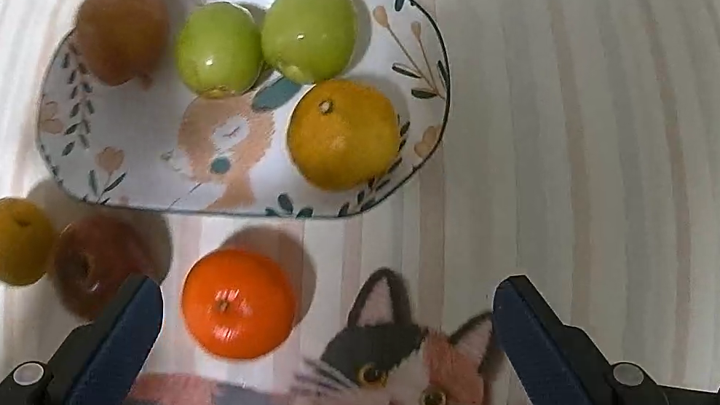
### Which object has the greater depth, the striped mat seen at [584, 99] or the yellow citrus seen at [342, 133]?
The striped mat.

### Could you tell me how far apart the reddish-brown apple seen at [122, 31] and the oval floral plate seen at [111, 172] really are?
9.3 cm.

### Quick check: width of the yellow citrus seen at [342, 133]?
5.7 cm.

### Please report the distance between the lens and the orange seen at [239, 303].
21.1 cm.

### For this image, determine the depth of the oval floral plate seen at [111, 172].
27.6 cm.

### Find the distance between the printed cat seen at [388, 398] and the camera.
23.3 cm.

